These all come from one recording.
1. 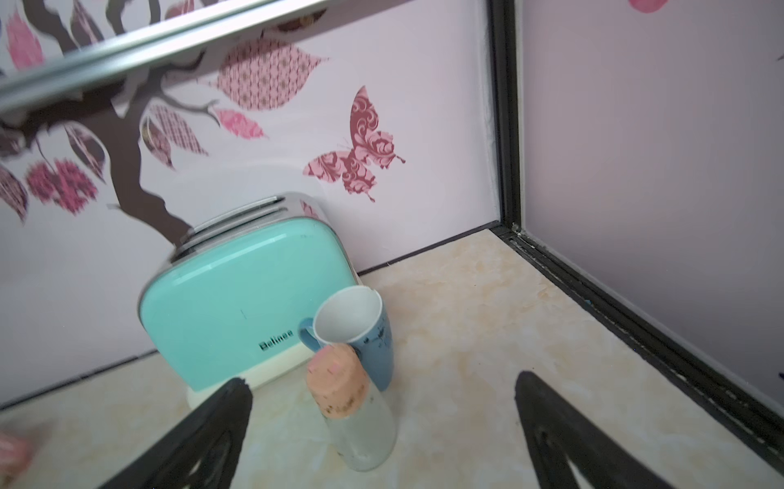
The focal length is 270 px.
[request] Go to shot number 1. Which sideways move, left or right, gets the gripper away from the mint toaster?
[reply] right
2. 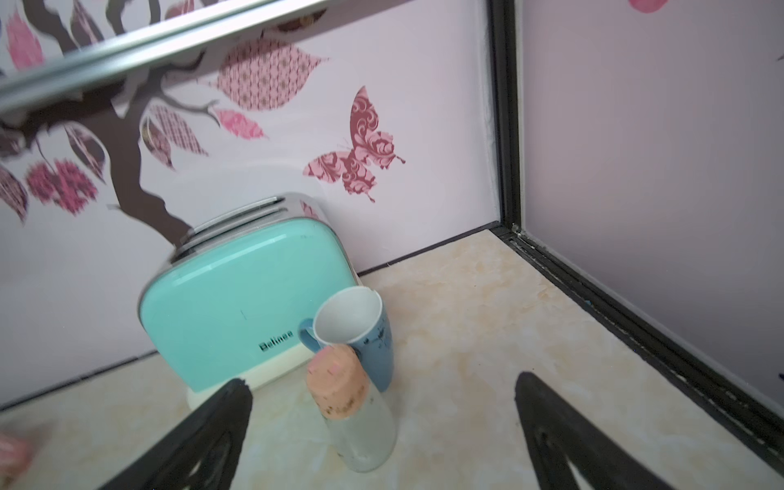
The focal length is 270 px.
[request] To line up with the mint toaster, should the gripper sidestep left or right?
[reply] left
